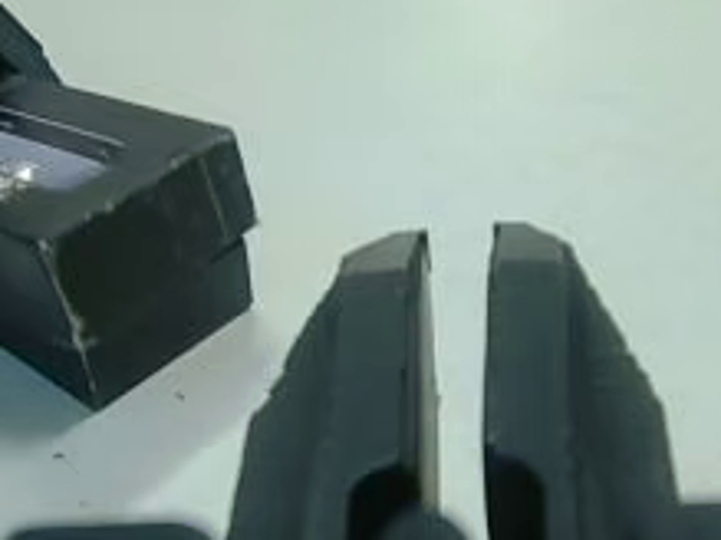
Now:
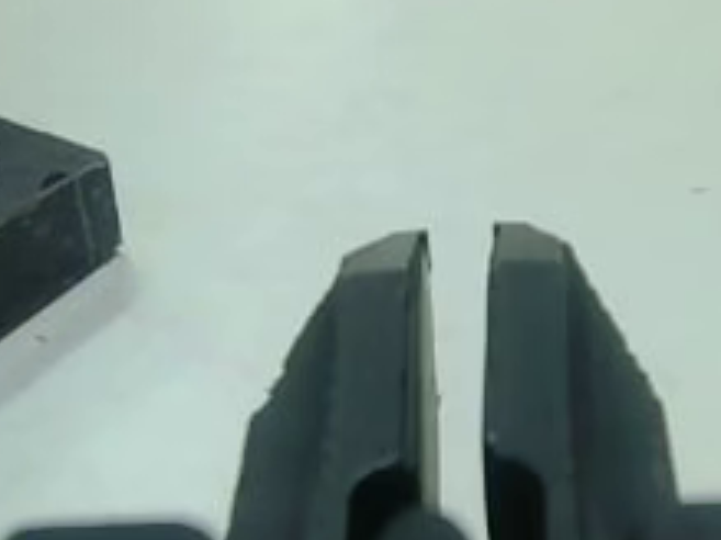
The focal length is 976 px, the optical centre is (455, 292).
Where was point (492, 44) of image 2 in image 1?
[672, 102]
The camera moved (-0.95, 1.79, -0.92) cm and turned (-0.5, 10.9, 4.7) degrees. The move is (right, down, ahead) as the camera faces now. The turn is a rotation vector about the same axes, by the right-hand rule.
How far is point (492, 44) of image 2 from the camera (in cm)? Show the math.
Match in image 1: (672, 102)
Lens distortion: small
With the camera's turn undone = (672, 102) rotated by (0.5, -10.9, -4.7) degrees = (467, 88)
Shift in y = 88 - 44 = 44 px
Pixels from centre = 88 - 292 = -204 px
Depth = (focal length * move down - pixels from centre * move ahead) / shift = (976 * 1.79 - (-204) * (-0.92)) / 44 = (1747.04 - 187.68) / 44 = 1559.36 / 44 = 35.4 cm
